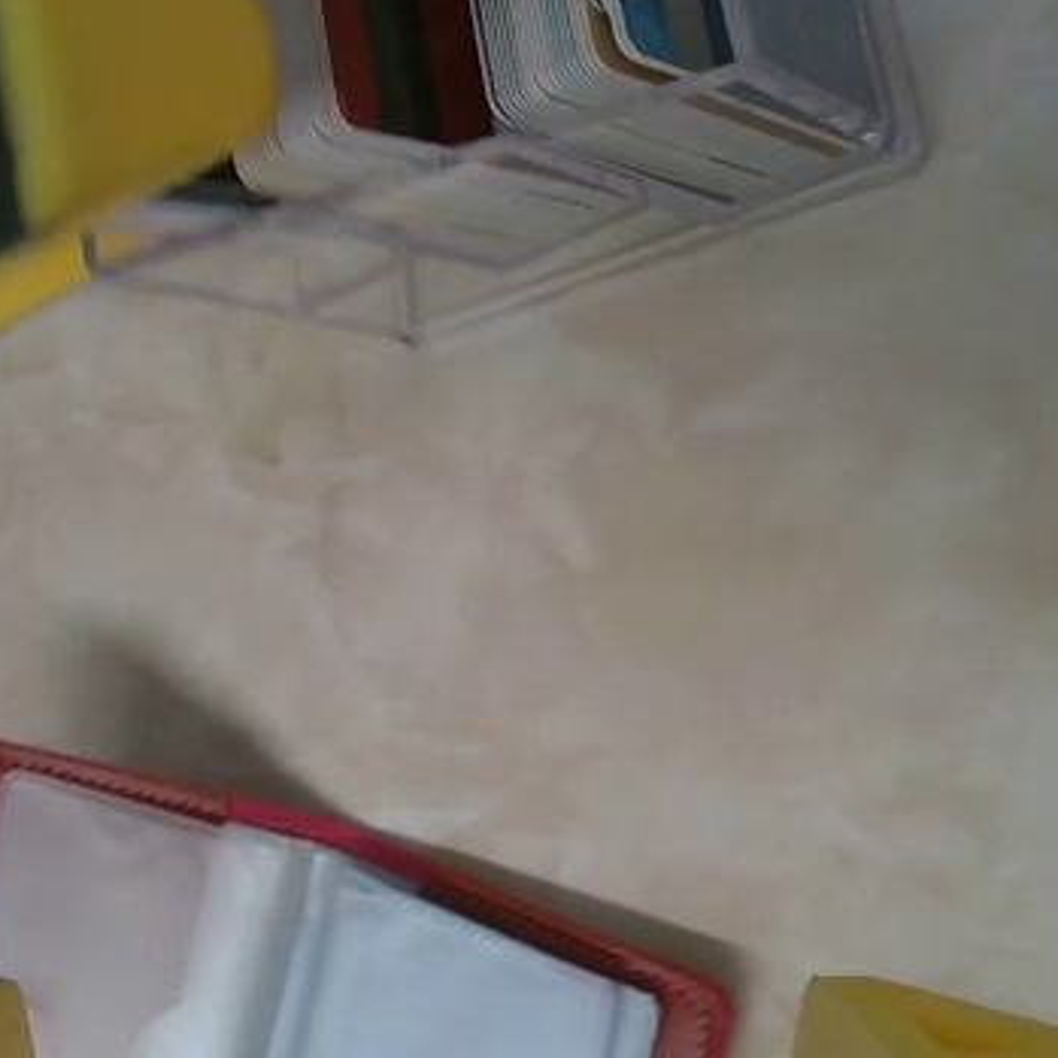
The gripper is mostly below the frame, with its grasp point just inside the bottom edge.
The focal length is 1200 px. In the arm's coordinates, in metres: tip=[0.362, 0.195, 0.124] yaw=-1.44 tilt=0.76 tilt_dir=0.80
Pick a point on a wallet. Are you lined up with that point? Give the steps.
Wallet: at (134, 968)
Where the gripper would land if lowered vertically: (762, 879)
Error right in the image ≈ -0.115 m
Error up in the image ≈ -0.021 m
Image right, in the arm's axes = (cos(yaw), sin(yaw)) = (cos(-1.44), sin(-1.44)) = (0.130, -0.991)
Image up, in the arm's axes = (-sin(yaw), cos(yaw)) = (0.991, 0.130)
Move = error right · image right + error up · image up = -0.115 · (0.130, -0.991) + (-0.021) · (0.991, 0.130) = (-0.036, 0.111) m
Goal = tip + move = (0.362, 0.195) + (-0.036, 0.111) = (0.326, 0.306) m
Distance to move = √((-0.036)² + 0.111²) = 0.117 m
Lined up (within 0.02 m)? 0.117 ≥ 0.02, so no
